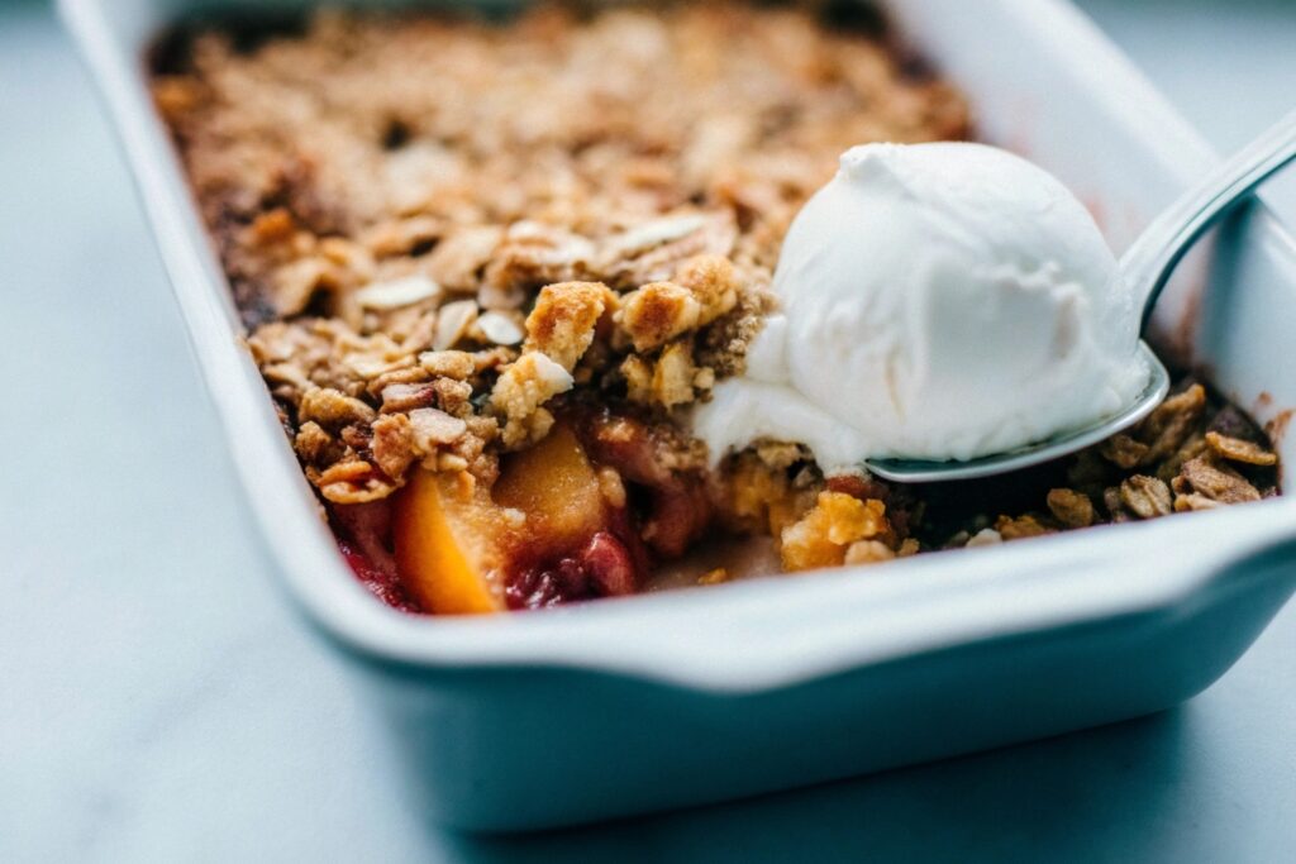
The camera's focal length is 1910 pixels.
How wide does the hand have to open to take the scoop of vanilla ice cream? No need to be exact. -> approximately 5 centimeters
What is the depth value of the sliced almond at (396, 292)? No need to be exact. -> approximately 33 centimeters
How far would I have to move to get from the scoop of vanilla ice cream at (934, 314) to the spoon bowl at (1035, 448) in a straight line? No need to be exact. -> approximately 3 centimeters
